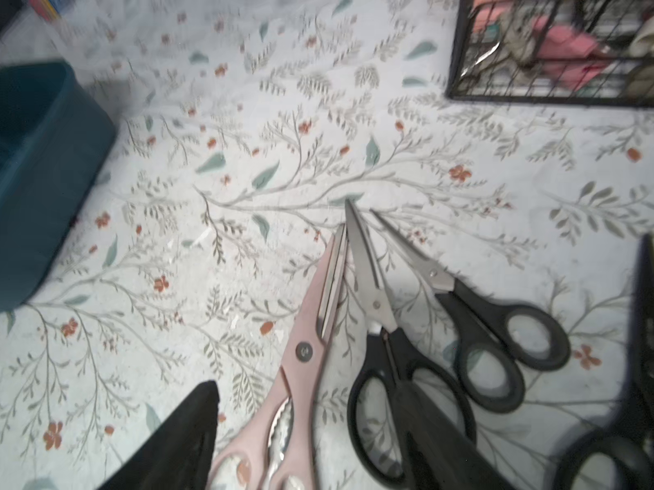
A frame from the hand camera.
<question>Which way must you shift to be aligned with the black-handled scissors at 481,319: left or right?</question>
<answer>Hmm, right.</answer>
<question>In the left-right direction, how far is the pink scissors at 296,381 from the fingers? A rough figure will do.</question>
<answer>From here, 1 cm left.</answer>
<question>Please estimate how far the pink scissors at 296,381 lies ahead of the gripper tips along its pointing axis. A rough figure will do.</question>
<answer>Roughly 6 cm ahead of the tips.</answer>
